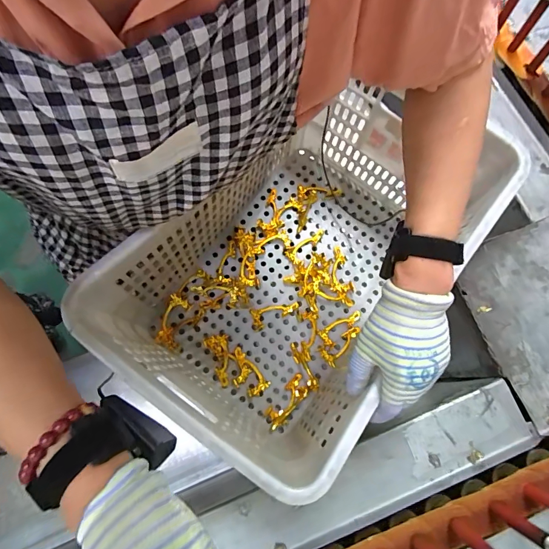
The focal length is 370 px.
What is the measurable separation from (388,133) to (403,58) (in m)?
0.319

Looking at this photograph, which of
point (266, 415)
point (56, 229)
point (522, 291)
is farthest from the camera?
point (266, 415)

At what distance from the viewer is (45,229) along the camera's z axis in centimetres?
50.5

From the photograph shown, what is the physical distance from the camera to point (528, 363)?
0.516m

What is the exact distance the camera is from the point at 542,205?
23.04 inches

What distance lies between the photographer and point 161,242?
47.8 cm

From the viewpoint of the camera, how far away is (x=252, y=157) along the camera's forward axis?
14.14 inches

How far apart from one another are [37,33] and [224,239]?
54.3cm

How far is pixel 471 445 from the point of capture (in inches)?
19.31

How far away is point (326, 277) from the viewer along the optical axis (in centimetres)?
70.2

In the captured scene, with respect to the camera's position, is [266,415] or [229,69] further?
[266,415]

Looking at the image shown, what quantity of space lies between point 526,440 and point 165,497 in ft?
1.543

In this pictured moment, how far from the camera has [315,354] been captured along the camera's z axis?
669mm

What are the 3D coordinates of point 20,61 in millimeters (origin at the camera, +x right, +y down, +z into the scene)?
(-121, -101, 178)

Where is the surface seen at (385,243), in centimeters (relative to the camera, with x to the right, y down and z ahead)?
(21.8, -6.0, 73.3)

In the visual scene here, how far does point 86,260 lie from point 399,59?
1.427 ft

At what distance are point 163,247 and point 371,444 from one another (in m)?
0.380

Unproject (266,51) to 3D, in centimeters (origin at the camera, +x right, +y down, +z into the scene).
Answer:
(-0.5, -13.8, 23.2)

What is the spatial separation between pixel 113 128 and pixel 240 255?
1.593ft

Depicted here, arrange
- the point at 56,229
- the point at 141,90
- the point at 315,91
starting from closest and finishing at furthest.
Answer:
1. the point at 141,90
2. the point at 315,91
3. the point at 56,229

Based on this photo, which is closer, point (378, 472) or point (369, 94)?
point (378, 472)

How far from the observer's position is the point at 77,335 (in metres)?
0.401

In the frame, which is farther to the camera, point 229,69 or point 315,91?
point 315,91
